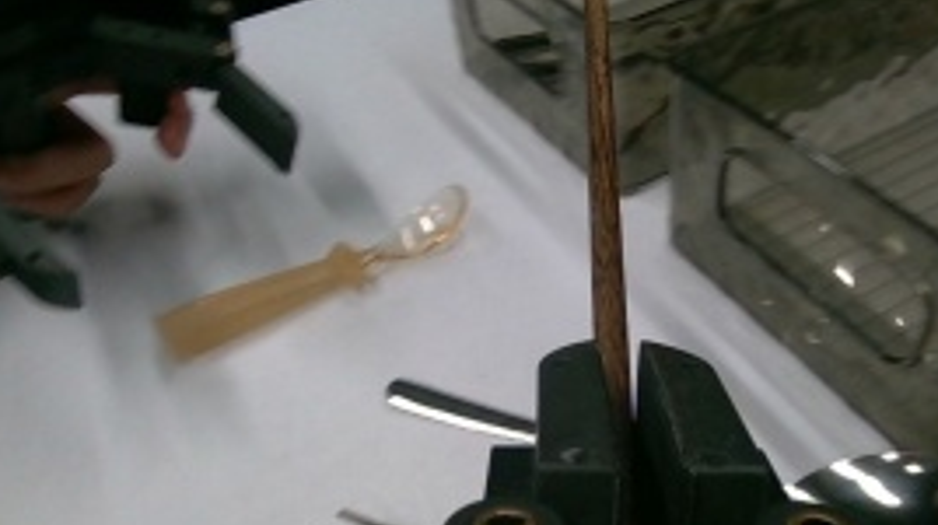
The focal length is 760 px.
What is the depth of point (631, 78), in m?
0.281
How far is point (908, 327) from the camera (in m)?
0.199
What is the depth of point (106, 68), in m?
0.265
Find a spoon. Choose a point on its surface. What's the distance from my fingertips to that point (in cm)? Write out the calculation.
Where the fingertips would meet: pixel (601, 406), depth ≈ 11.2 cm
Spoon: pixel (211, 320), depth ≈ 27.9 cm
Forward = object depth - fingertip depth = 27.9 - 11.2 = 16.7 cm
Right of the fingertips ≈ -13.0 cm
Down from the fingertips ≈ -1.9 cm
Total distance = √(forward² + right² + down²) = √(16.7² + (-13.0)² + (-1.9)²) = 21.2 cm
